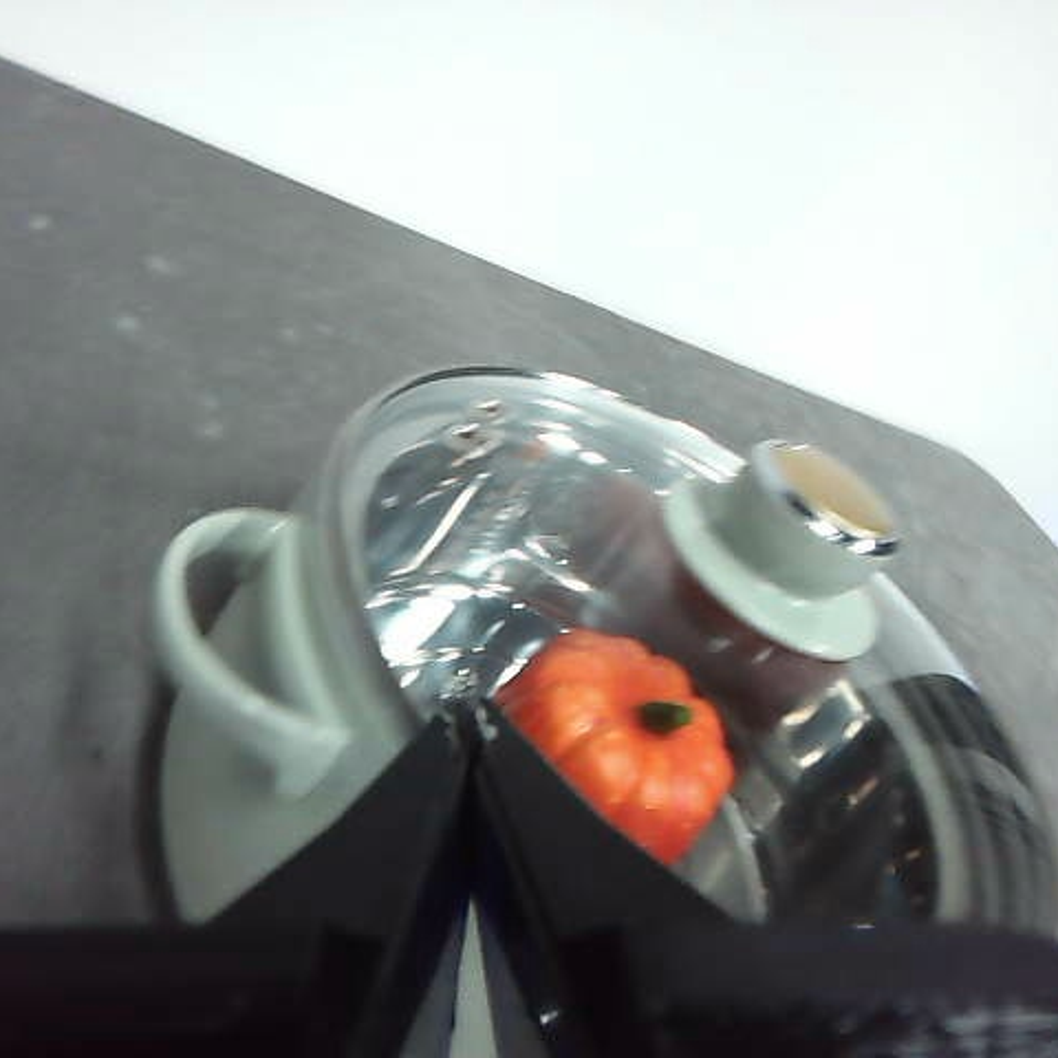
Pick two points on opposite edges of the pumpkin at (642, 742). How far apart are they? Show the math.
Physical span ≈ 7.4 cm
Endpoints: (546, 646), (715, 816)
Apparent span = √((715 − 546)² + (816 − 646)²) = 240 px
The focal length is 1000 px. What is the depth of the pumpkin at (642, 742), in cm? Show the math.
Distance = focal length × physical span / apparent span = 1000 × 7.4 / 240 = 30.8 cm
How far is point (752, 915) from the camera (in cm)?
36.9
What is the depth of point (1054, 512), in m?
1.311
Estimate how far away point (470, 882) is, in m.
0.117
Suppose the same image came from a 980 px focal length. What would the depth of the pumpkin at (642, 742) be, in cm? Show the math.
Distance = focal length × physical span / apparent span = 980 × 7.4 / 240 = 30.2 cm
